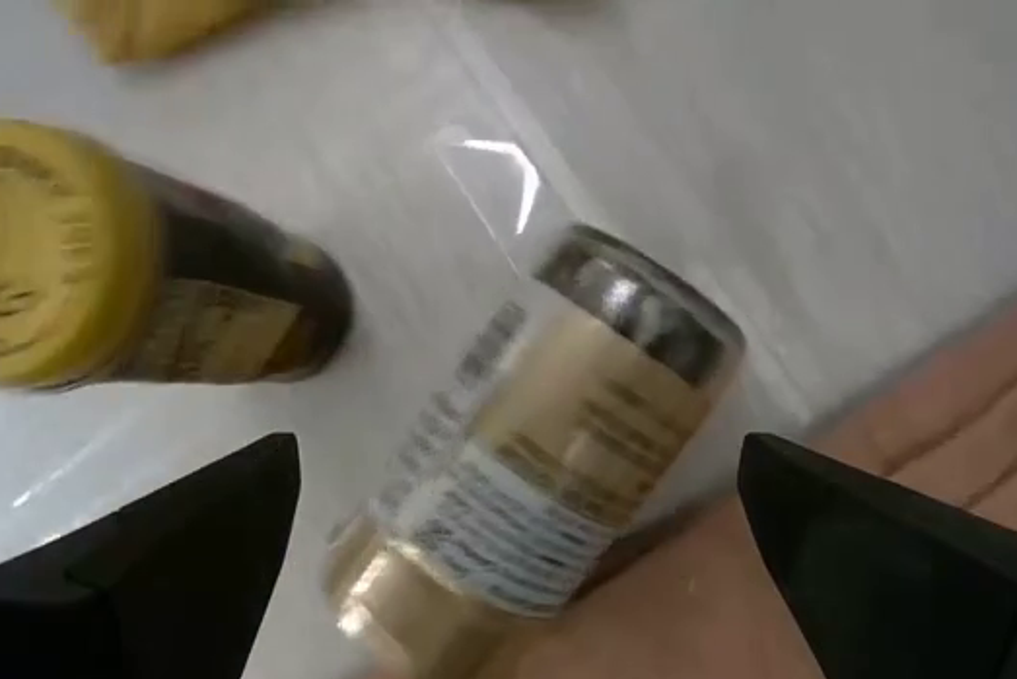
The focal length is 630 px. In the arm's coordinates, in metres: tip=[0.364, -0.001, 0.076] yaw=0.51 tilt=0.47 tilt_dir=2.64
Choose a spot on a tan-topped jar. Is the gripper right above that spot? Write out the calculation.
Tan-topped jar: pixel (535, 458)
Spot straight below the gripper: (546, 451)
Offset right in the image: about -0.003 m
Offset up in the image: about -0.002 m
Image right, in the arm's axes = (cos(yaw), sin(yaw)) = (cos(0.51), sin(0.51)) = (0.873, 0.488)
Image up, in the arm's axes = (-sin(yaw), cos(yaw)) = (-0.488, 0.873)
Move = offset right * image right + offset up * image up = -0.003 * (0.873, 0.488) + (-0.002) * (-0.488, 0.873) = (-0.002, -0.003) m
New position = tip + move = (0.364, -0.001) + (-0.002, -0.003) = (0.362, -0.004) m
Distance to move = sqrt((-0.002)^2 + (-0.003)^2) = 0.004 m
Lined up (within 0.02 m)? 0.004 < 0.02, so yes
